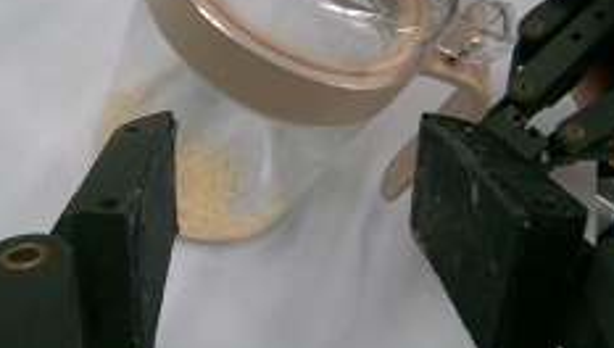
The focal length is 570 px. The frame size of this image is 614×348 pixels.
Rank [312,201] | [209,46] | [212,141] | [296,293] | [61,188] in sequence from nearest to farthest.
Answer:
[209,46], [212,141], [61,188], [296,293], [312,201]

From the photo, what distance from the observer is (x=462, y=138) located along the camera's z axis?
99 mm

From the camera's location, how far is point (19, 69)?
0.198 metres

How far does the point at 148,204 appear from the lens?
82 mm

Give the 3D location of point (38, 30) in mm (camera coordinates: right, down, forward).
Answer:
(-105, -56, 210)

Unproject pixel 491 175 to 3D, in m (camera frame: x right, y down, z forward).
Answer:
(0.026, 0.000, 0.086)

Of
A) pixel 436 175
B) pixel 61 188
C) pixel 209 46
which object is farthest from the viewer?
pixel 61 188

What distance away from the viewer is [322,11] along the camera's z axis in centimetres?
13.6

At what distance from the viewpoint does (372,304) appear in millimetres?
219

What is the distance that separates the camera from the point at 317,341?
0.200 m

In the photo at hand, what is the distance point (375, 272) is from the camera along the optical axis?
226 mm

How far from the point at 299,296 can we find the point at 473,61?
98 mm

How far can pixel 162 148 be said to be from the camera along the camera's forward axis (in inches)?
3.64

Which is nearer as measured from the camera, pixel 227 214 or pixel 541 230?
pixel 541 230

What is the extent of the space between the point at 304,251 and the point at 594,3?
0.128m

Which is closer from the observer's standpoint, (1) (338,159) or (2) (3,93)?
(2) (3,93)

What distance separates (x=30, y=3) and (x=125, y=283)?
0.185 meters

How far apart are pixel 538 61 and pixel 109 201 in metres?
0.164

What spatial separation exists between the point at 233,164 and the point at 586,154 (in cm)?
10.9

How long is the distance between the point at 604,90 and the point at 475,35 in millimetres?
56

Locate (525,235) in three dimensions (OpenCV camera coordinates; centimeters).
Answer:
(2.8, 0.8, 7.7)

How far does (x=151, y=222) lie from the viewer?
0.083 metres

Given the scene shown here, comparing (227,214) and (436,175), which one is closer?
(436,175)
